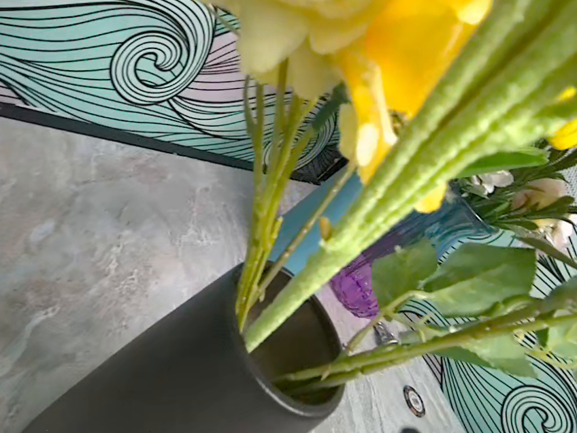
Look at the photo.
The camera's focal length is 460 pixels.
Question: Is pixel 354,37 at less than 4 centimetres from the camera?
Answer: No.

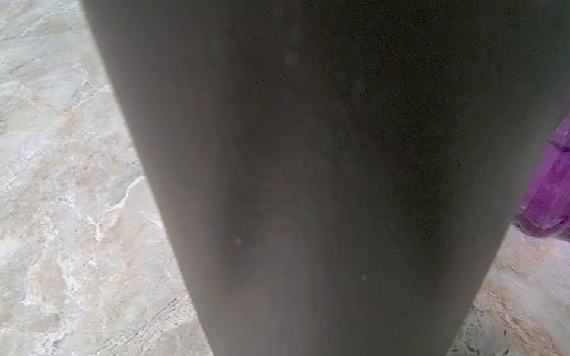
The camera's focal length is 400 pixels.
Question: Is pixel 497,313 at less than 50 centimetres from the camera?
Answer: Yes.

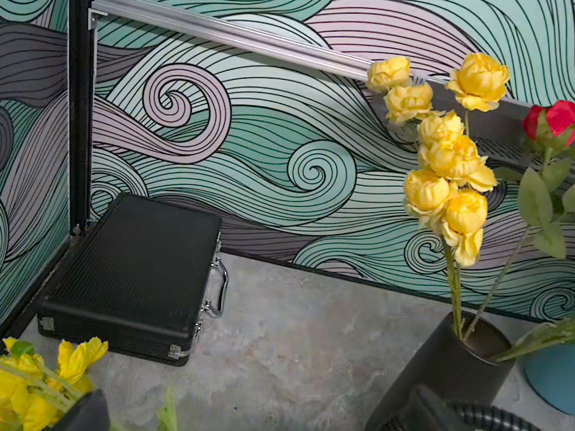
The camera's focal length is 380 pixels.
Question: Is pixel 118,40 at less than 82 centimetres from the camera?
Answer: Yes.

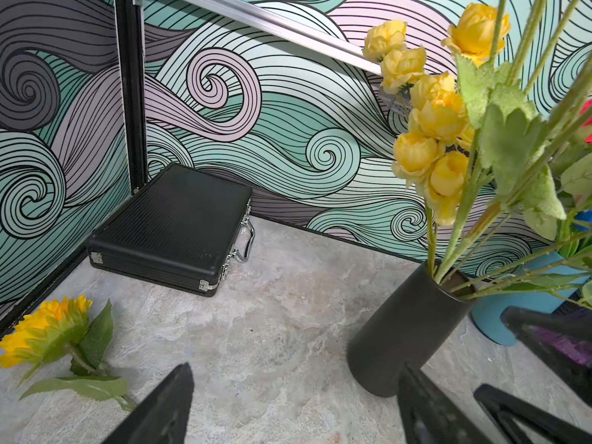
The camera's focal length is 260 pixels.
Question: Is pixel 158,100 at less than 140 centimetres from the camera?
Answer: Yes.

